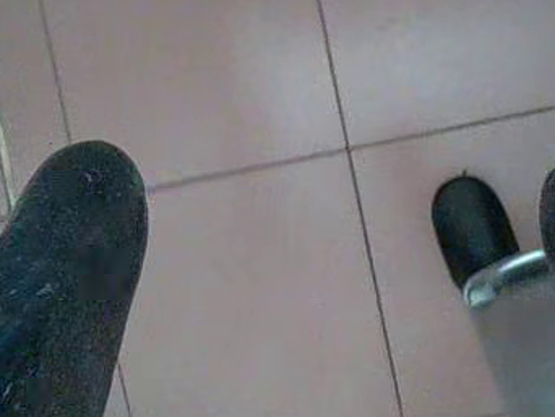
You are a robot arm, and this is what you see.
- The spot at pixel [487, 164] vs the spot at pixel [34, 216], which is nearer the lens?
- the spot at pixel [34, 216]
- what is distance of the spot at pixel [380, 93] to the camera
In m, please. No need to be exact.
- 0.65m
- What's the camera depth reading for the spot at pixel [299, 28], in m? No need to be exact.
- 0.66m
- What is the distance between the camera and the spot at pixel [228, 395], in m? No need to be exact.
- 0.73m
